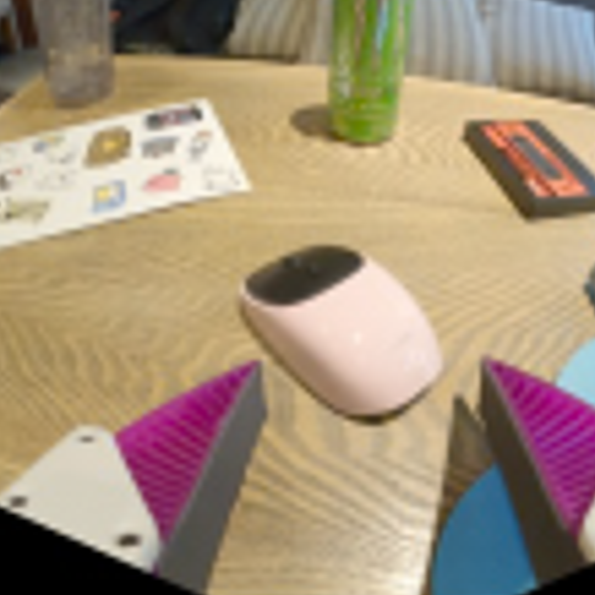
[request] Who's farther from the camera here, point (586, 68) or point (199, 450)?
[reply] point (586, 68)
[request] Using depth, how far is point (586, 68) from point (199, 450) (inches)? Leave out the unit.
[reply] 44.9
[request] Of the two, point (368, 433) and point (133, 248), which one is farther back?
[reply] point (133, 248)
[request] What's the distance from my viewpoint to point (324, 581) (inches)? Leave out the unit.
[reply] 6.2
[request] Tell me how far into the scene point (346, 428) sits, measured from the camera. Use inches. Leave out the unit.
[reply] 8.0
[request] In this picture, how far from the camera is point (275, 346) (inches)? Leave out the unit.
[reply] 8.9
